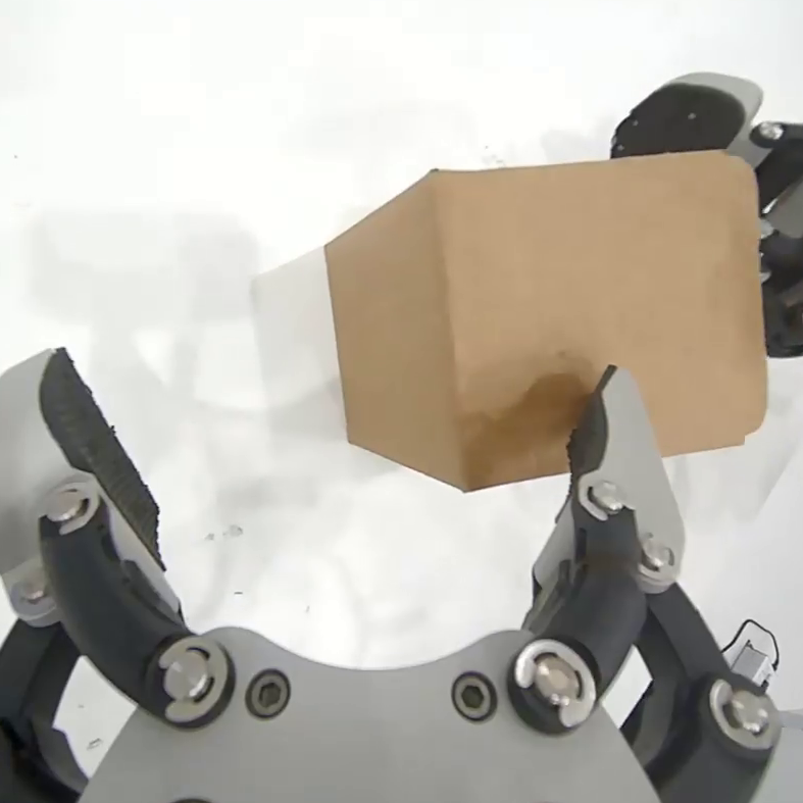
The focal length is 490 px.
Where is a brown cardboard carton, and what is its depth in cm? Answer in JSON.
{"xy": [483, 300], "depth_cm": 11.8}
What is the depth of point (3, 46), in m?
0.149
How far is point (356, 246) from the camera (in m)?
0.164
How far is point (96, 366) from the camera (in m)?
0.159
